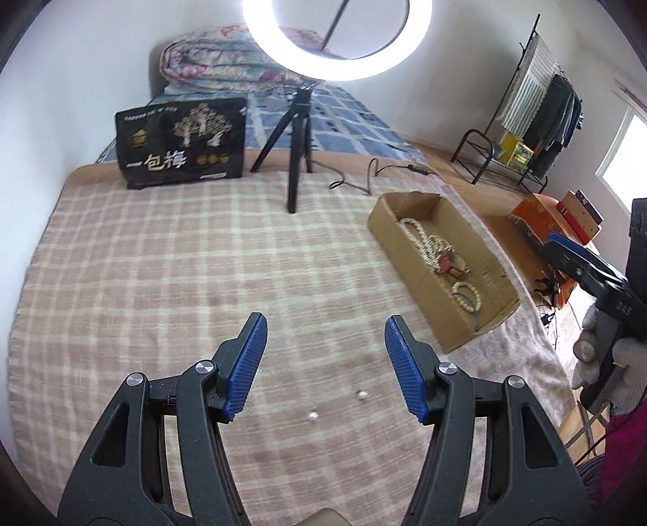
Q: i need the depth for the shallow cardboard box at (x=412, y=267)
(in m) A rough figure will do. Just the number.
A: 0.33
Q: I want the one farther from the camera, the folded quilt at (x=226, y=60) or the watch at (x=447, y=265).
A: folded quilt
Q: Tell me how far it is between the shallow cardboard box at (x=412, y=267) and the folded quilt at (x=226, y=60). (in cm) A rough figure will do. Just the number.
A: 102
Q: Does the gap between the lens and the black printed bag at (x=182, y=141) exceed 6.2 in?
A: Yes
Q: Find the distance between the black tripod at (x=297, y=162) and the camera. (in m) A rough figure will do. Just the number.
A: 0.37
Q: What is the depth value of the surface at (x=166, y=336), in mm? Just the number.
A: 220
